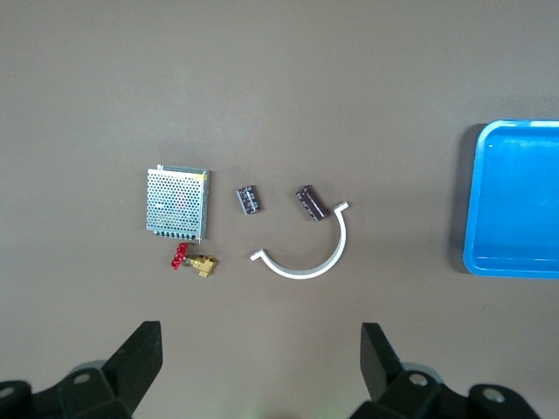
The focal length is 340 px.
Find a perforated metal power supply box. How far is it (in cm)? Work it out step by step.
Position in the image: (177, 189)
Endpoints: (174, 238), (178, 168)
Span in pixels = sqrt((178 - 174)**2 + (238 - 168)**2) = 70 px
Physical span ~ 12.4 cm
Distance from the camera = focal length * physical span / span in pixels = 340 * 12.4 / 70 = 60.2 cm
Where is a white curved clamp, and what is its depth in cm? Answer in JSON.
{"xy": [307, 274], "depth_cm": 61.5}
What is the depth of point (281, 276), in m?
0.639
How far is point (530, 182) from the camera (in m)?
0.580
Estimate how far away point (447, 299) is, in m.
0.627
